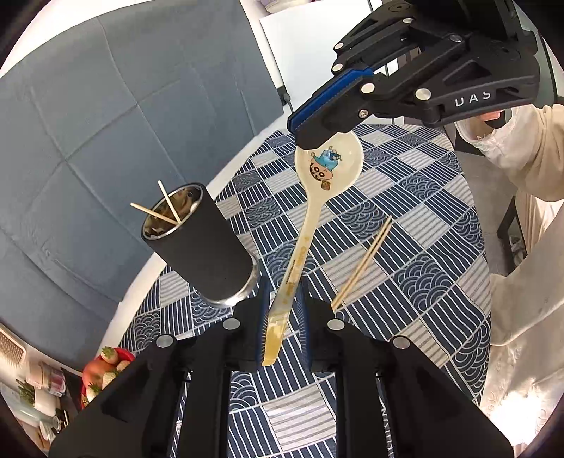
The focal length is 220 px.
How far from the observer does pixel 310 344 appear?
0.239ft

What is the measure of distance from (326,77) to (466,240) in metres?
0.825

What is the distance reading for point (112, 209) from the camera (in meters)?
0.358

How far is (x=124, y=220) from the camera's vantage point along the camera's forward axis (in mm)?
388

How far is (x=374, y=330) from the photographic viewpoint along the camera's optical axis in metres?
0.231

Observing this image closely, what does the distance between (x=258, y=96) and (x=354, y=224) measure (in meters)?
0.651

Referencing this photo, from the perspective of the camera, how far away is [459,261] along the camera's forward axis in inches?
9.40

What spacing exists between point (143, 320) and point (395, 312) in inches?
17.24

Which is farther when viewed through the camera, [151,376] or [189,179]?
[189,179]

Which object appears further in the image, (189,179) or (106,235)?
(189,179)

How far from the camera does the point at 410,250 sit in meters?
0.286

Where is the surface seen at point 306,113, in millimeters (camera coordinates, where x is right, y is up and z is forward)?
(14, 64, 107)

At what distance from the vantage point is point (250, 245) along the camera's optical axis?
1.296ft

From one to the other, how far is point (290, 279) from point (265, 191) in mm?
399

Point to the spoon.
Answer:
[310,218]

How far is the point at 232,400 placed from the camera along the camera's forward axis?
21.2 cm

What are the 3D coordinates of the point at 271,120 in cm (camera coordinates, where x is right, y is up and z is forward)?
(-3.9, 44.5, 81.2)

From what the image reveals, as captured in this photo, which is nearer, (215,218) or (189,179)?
(215,218)
